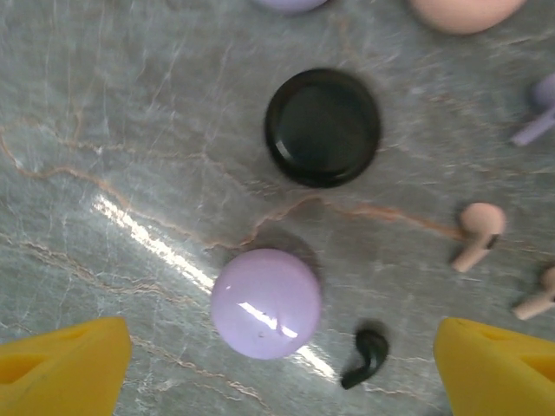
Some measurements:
Along where the gripper points, the separation between its tips and the lilac case @ (265, 303) is 4 centimetres.
